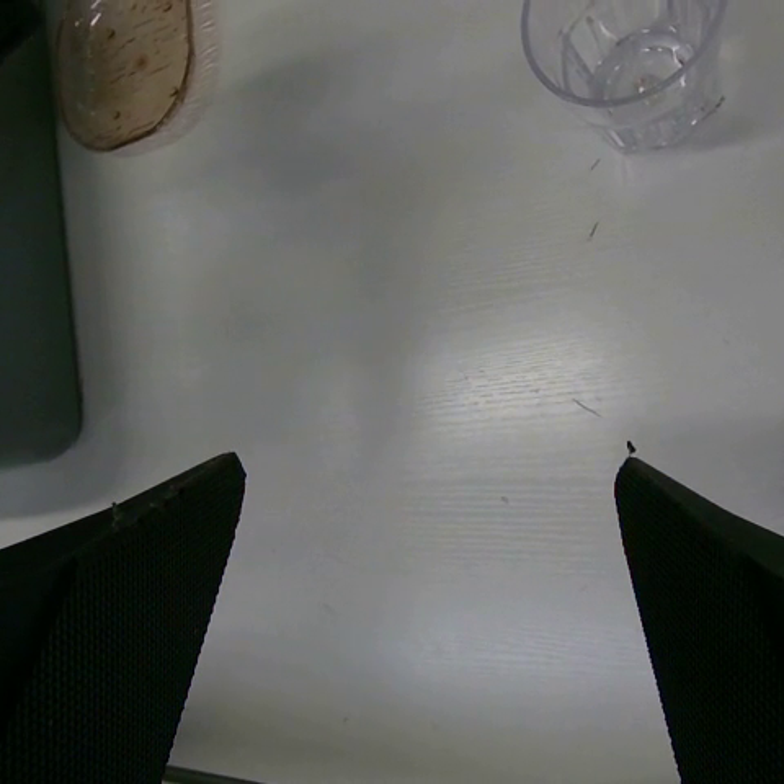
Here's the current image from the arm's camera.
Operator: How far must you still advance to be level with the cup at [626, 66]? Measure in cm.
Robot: The cup at [626, 66] is 27.3 cm ahead.
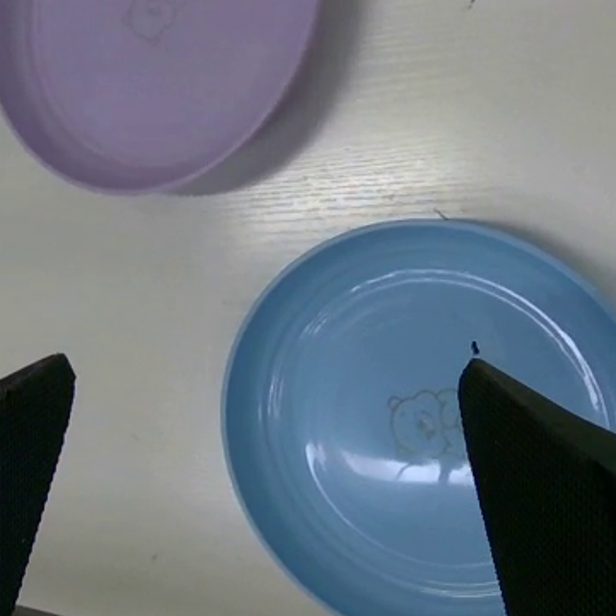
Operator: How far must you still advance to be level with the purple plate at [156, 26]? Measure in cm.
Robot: The purple plate at [156, 26] is 24.9 cm ahead.
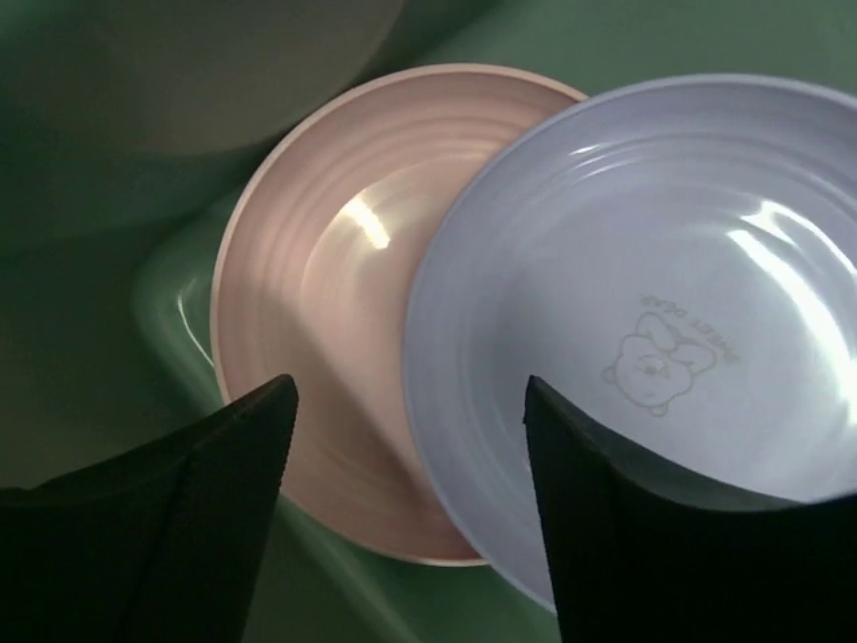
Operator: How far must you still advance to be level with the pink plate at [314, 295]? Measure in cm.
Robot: The pink plate at [314, 295] is 6.2 cm ahead.
